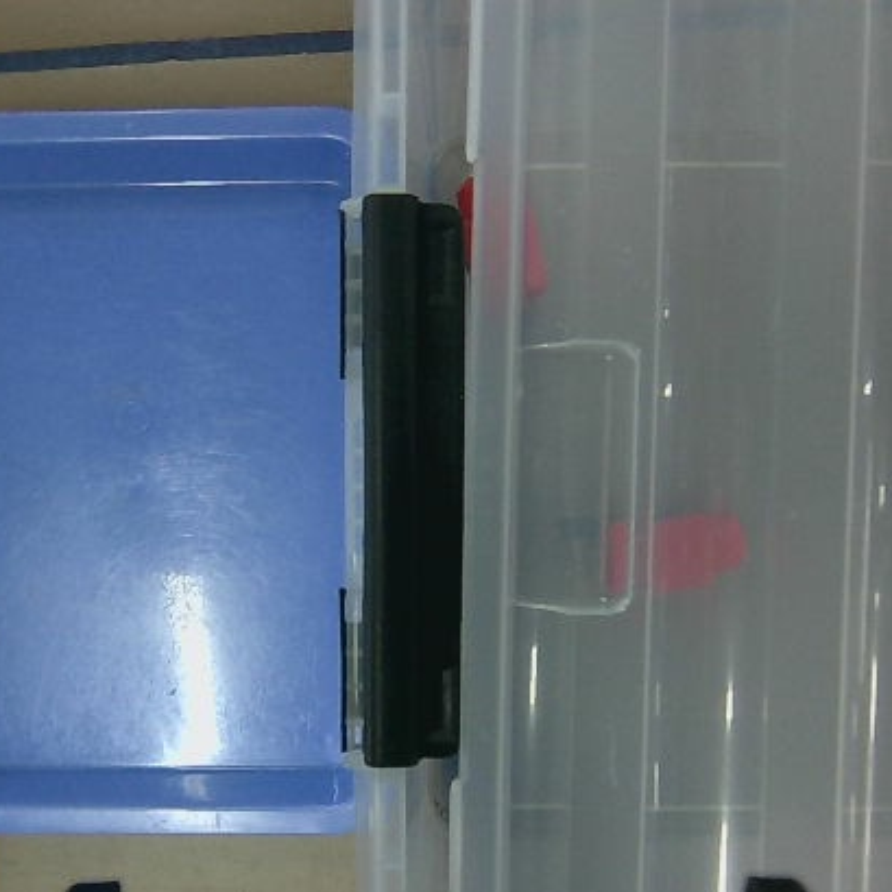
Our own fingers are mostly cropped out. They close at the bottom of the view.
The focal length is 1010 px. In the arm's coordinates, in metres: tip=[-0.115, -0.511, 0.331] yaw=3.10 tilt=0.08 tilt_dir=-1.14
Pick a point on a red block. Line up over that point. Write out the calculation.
Red block: at (679, 550)
Going straight down, the gripper lands at: (418, 691)
Offset right in the image ≈ 0.085 m
Offset up in the image ≈ 0.044 m
Image right, in the arm's axes = (cos(yaw), sin(yaw)) = (cos(3.10), sin(3.10)) = (-0.999, 0.042)
Image up, in the arm's axes = (-sin(yaw), cos(yaw)) = (-0.042, -0.999)
Move = offset right × image right + offset up × image up = 0.085 × (-0.999, 0.042) + 0.044 × (-0.042, -0.999) = (-0.087, -0.040) m
Goal = tip + move = (-0.115, -0.511) + (-0.087, -0.040) = (-0.202, -0.551) m
Distance to move = √((-0.087)² + (-0.040)²) = 0.096 m
Lined up to begin with (within 0.02 m)? 0.096 ≥ 0.02, so no
